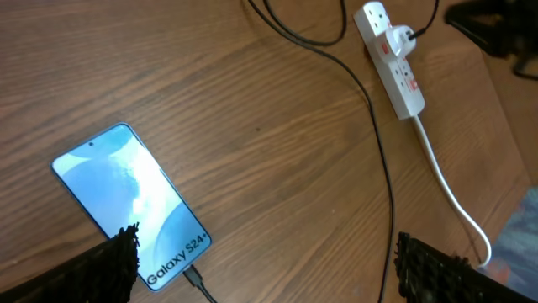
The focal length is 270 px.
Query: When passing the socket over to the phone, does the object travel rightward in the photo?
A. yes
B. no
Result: B
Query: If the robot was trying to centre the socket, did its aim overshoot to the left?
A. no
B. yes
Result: B
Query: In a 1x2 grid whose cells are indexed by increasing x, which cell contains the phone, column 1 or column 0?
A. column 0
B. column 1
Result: A
